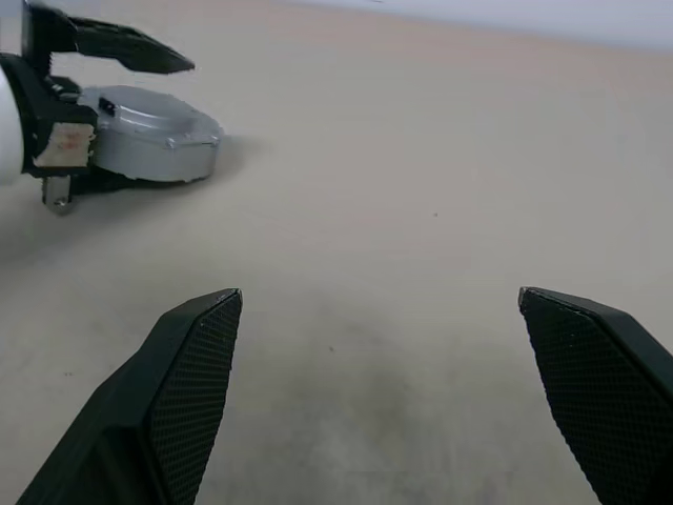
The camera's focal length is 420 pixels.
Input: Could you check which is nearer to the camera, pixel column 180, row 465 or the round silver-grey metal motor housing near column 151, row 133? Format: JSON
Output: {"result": "pixel column 180, row 465"}
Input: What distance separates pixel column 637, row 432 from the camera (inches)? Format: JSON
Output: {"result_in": 2.6}
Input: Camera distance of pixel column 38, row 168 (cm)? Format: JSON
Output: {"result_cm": 18.7}
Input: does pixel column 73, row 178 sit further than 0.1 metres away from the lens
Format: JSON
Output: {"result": true}
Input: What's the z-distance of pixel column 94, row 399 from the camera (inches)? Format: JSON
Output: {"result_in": 2.4}
